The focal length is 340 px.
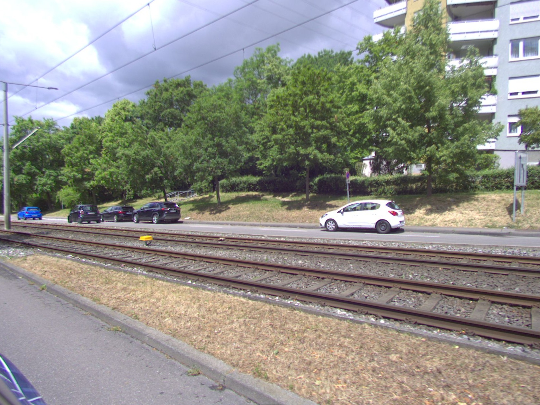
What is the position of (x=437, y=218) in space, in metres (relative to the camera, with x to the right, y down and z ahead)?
(8.48, 0.77, 16.97)

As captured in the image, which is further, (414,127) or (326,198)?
(326,198)

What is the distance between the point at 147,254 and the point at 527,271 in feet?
31.6

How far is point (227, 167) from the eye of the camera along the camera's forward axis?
27380 millimetres

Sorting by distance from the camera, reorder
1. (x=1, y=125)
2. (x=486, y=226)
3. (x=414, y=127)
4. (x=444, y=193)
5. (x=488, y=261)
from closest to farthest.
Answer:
(x=488, y=261) < (x=486, y=226) < (x=414, y=127) < (x=444, y=193) < (x=1, y=125)

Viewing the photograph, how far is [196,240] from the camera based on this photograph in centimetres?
1438

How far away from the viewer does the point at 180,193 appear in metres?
50.9

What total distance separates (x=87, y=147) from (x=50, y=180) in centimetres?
1279

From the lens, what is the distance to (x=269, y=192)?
3379 centimetres

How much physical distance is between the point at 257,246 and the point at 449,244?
569 cm

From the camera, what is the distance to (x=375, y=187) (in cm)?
2553

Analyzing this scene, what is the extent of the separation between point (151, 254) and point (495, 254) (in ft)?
30.7

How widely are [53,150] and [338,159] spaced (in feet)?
161

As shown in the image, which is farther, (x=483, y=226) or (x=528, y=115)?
(x=528, y=115)

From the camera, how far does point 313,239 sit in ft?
39.7

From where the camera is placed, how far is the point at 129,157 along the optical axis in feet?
99.3

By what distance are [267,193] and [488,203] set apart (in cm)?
2030

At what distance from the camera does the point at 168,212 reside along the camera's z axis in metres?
25.0

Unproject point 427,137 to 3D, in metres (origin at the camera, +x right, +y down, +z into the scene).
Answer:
(7.89, -3.16, 16.72)

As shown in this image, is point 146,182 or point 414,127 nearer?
point 414,127

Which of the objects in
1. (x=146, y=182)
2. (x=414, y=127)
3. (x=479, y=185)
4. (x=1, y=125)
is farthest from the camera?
(x=146, y=182)

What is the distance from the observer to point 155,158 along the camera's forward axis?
3145 centimetres

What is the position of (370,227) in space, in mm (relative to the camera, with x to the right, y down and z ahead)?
(4517, 1087, 15069)
